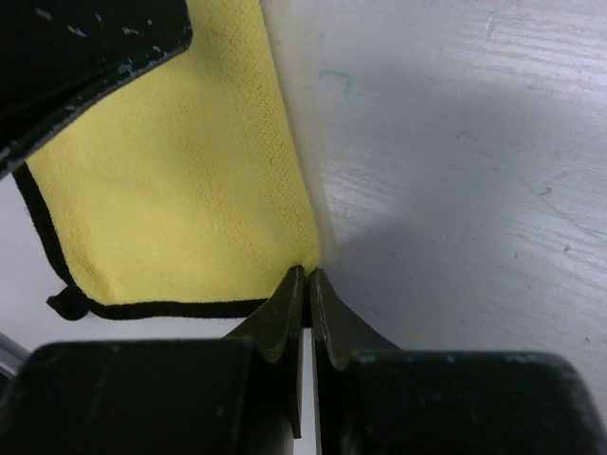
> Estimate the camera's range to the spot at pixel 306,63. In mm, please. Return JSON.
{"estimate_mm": 129}
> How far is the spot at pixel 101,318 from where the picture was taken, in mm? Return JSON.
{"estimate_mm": 224}
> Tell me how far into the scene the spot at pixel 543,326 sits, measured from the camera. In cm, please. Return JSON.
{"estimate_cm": 12.2}
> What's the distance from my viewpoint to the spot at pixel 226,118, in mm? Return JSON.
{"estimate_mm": 141}
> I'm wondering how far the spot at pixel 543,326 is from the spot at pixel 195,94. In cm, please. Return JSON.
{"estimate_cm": 14.8}
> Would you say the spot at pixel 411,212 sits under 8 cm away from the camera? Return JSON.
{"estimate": false}
